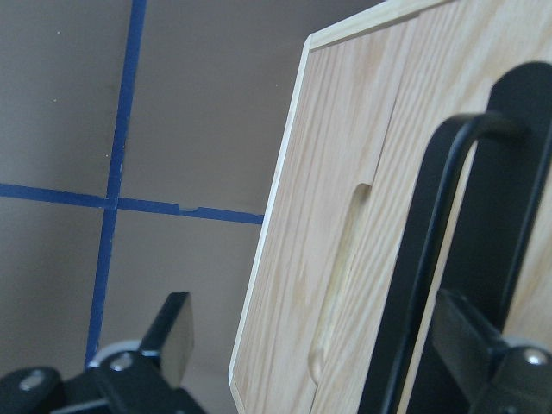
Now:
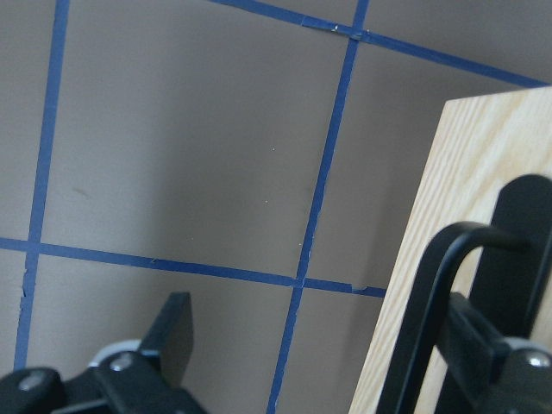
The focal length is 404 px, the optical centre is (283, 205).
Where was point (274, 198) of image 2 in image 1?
[66, 97]
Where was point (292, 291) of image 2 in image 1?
[103, 214]
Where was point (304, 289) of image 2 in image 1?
[119, 211]
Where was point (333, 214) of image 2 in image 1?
[147, 119]
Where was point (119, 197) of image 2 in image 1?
out of view
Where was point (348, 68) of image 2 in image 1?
out of view
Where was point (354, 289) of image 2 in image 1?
[182, 210]
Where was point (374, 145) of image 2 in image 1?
[193, 35]
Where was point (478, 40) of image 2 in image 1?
out of view
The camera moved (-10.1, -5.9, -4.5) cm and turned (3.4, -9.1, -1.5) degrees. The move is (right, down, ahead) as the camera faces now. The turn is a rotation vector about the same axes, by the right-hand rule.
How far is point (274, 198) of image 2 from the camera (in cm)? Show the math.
Match in image 1: (66, 97)
Lens distortion: small
With the camera's turn undone = (66, 97) rotated by (-3.4, 9.1, 1.5) degrees = (147, 124)
Parallax in x = 147 - 274 = -127 px
Pixels from centre = 147 - 283 = -136 px
Depth = (focal length × move right - pixels from centre × move ahead) / parallax = (404 × (-10.1) - (-136) × (-4.5)) / (-127) = (-4080.4 - 612) / (-127) = -4692.4 / (-127) = 36.9 cm
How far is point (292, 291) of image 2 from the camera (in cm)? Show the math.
Match in image 1: (103, 214)
Lens distortion: small
With the camera's turn undone = (103, 214) rotated by (-3.4, 9.1, 1.5) degrees = (175, 233)
Parallax in x = 175 - 292 = -117 px
Pixels from centre = 175 - 283 = -108 px
Depth = (focal length × move right - pixels from centre × move ahead) / parallax = (404 × (-10.1) - (-108) × (-4.5)) / (-117) = (-4080.4 - 486) / (-117) = -4566.4 / (-117) = 39.0 cm
